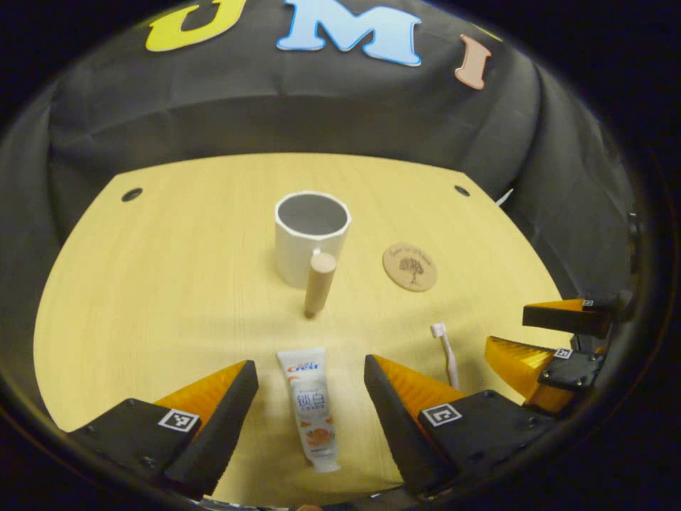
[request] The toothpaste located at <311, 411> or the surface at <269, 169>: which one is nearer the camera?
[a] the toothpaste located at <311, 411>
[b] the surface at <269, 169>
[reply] [a]
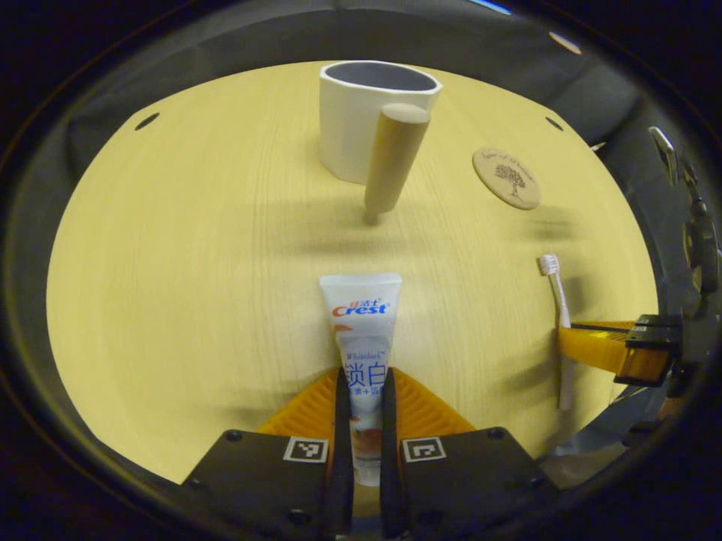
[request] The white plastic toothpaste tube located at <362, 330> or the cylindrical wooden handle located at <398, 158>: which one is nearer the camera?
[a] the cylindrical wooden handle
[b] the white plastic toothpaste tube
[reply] [a]
